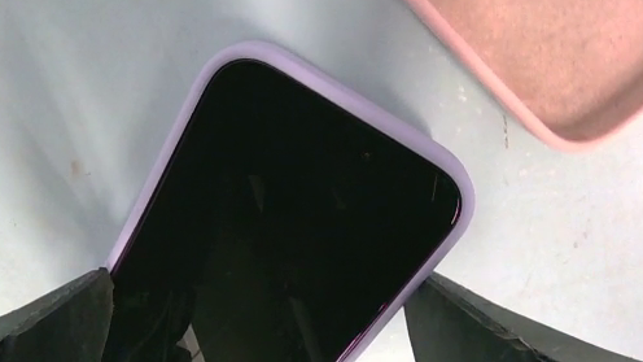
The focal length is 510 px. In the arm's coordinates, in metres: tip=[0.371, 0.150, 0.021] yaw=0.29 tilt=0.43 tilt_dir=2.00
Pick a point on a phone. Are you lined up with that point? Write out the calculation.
Phone: at (279, 283)
Where the gripper would land: (254, 277)
Gap right in the image ≈ 0.007 m
Gap up in the image ≈ 0.000 m
Image right, in the arm's axes = (cos(yaw), sin(yaw)) = (cos(0.29), sin(0.29)) = (0.958, 0.286)
Image up, in the arm's axes = (-sin(yaw), cos(yaw)) = (-0.286, 0.958)
Move = gap right * image right + gap up * image up = 0.007 * (0.958, 0.286) + 0.000 * (-0.286, 0.958) = (0.007, 0.002) m
Goal = tip + move = (0.371, 0.150) + (0.007, 0.002) = (0.378, 0.152) m
Length of the move = sqrt(0.007^2 + 0.002^2) = 0.007 m
Lined up (within 0.02 m)? 0.007 < 0.02, so yes
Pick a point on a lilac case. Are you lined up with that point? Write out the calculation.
Lilac case: at (450, 168)
Where the gripper would land: (254, 277)
Gap right in the image ≈ 0.049 m
Gap up in the image ≈ 0.036 m
Image right, in the arm's axes = (cos(yaw), sin(yaw)) = (cos(0.29), sin(0.29)) = (0.958, 0.286)
Image up, in the arm's axes = (-sin(yaw), cos(yaw)) = (-0.286, 0.958)
Move = gap right * image right + gap up * image up = 0.049 * (0.958, 0.286) + 0.036 * (-0.286, 0.958) = (0.037, 0.049) m
Goal = tip + move = (0.371, 0.150) + (0.037, 0.049) = (0.408, 0.199) m
Length of the move = sqrt(0.037^2 + 0.049^2) = 0.061 m
Lined up (within 0.02 m)? 0.061 >= 0.02, so no
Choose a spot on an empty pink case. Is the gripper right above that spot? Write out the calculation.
Empty pink case: at (539, 9)
Where the gripper would land: (254, 277)
Gap right in the image ≈ 0.068 m
Gap up in the image ≈ 0.073 m
Image right, in the arm's axes = (cos(yaw), sin(yaw)) = (cos(0.29), sin(0.29)) = (0.958, 0.286)
Image up, in the arm's axes = (-sin(yaw), cos(yaw)) = (-0.286, 0.958)
Move = gap right * image right + gap up * image up = 0.068 * (0.958, 0.286) + 0.073 * (-0.286, 0.958) = (0.044, 0.089) m
Goal = tip + move = (0.371, 0.150) + (0.044, 0.089) = (0.415, 0.239) m
Length of the move = sqrt(0.044^2 + 0.089^2) = 0.099 m
Lined up (within 0.02 m)? 0.099 >= 0.02, so no
